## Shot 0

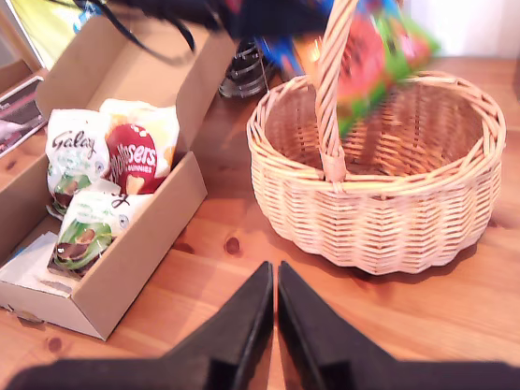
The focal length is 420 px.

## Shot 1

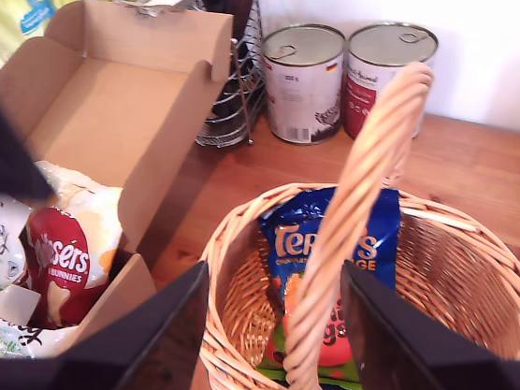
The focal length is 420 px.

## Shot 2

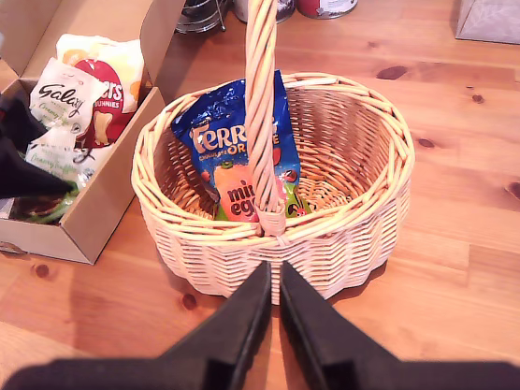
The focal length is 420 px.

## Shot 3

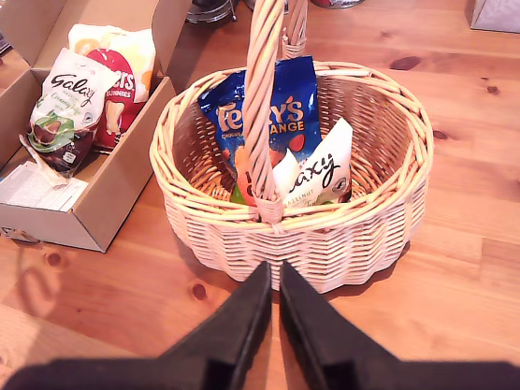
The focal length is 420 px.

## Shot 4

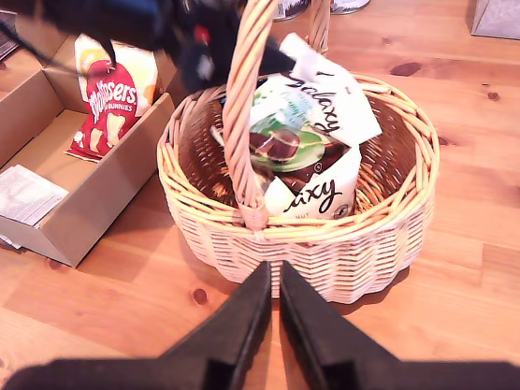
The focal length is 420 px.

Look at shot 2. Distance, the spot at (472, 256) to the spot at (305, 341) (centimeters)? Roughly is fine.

33

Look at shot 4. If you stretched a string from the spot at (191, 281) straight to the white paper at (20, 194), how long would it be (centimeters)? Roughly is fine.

24

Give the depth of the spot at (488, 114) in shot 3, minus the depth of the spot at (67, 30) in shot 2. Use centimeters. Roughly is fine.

-10

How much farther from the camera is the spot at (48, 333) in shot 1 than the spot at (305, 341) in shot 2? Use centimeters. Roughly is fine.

23

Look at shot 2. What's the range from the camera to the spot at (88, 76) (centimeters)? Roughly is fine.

47

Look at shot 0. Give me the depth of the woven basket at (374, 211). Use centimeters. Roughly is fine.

31

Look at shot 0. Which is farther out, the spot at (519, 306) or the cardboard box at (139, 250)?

cardboard box at (139, 250)

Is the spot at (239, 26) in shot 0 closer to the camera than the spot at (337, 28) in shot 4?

yes

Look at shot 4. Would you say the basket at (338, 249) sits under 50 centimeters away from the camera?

yes

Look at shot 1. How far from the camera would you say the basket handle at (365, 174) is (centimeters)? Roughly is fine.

17

